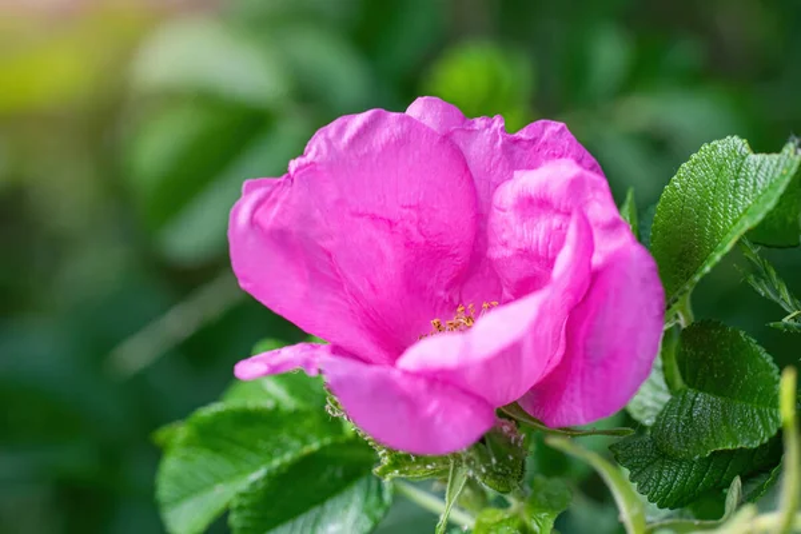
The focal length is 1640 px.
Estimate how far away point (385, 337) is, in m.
0.304
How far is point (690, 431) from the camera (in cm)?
28.5
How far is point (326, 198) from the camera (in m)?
0.292
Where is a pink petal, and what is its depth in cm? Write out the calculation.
Location: (386, 399)
Edge pixels: (239, 362), (482, 434)
Span in the image = sqrt((482 - 239)^2 + (434 - 362)^2) = 253 px
Actual span: about 4.1 cm
Distance = focal length * actual span / span in the image = 1640 * 4.1 / 253 = 26.6 cm
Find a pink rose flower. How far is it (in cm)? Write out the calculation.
Location: (449, 274)
Edge pixels: (232, 218), (661, 330)
Span in the image = sqrt((661 - 232)^2 + (330 - 218)^2) = 443 px
Actual span: about 7.8 cm
Distance = focal length * actual span / span in the image = 1640 * 7.8 / 443 = 28.9 cm
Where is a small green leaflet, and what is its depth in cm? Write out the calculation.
Location: (688, 471)
Edge pixels: (620, 463), (778, 461)
Span in the image = sqrt((778 - 620)^2 + (463 - 461)^2) = 158 px
Actual span: about 2.8 cm
Distance = focal length * actual span / span in the image = 1640 * 2.8 / 158 = 29.1 cm
